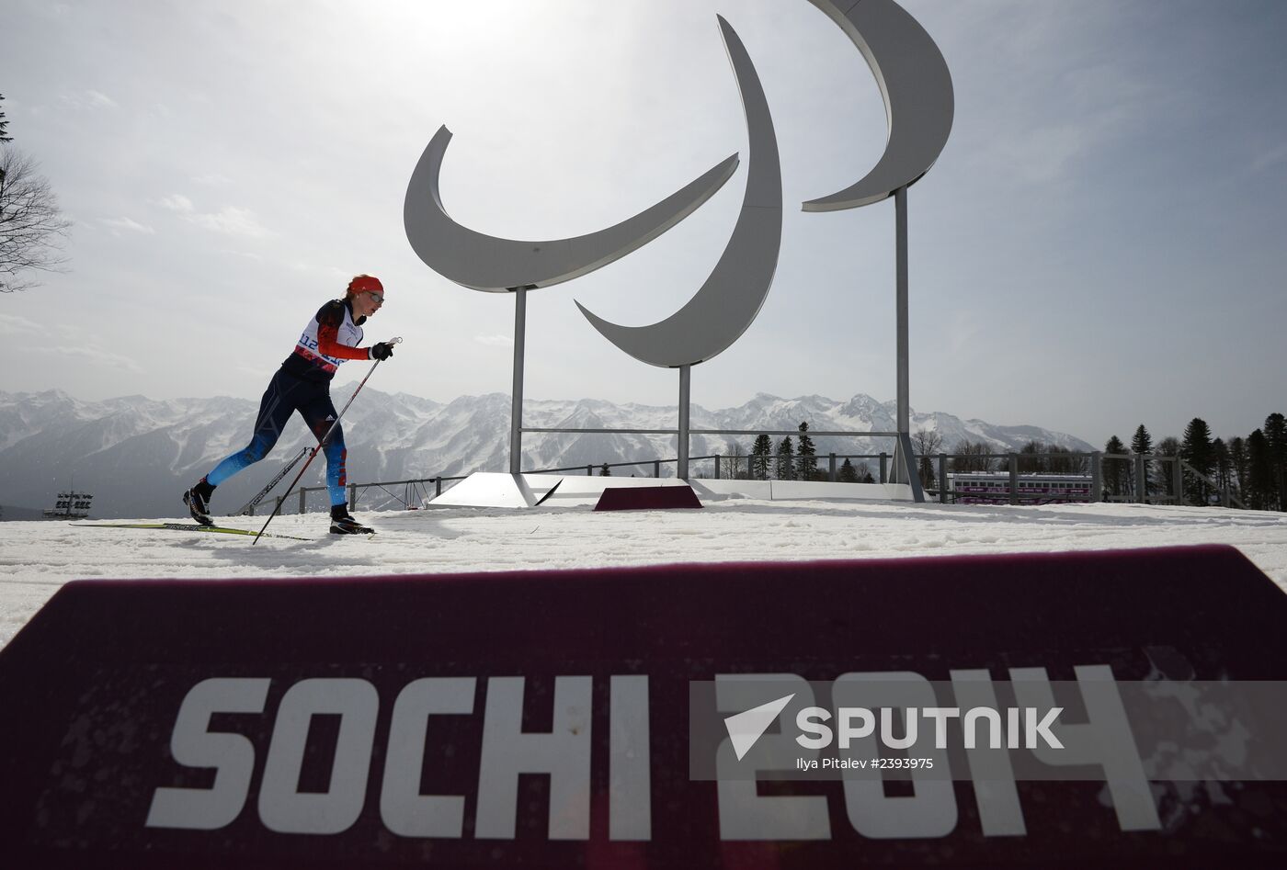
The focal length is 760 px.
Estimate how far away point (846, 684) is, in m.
1.72
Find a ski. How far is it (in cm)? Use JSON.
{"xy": [176, 528], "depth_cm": 417.2}
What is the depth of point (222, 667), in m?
1.77
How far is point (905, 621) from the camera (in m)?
1.75
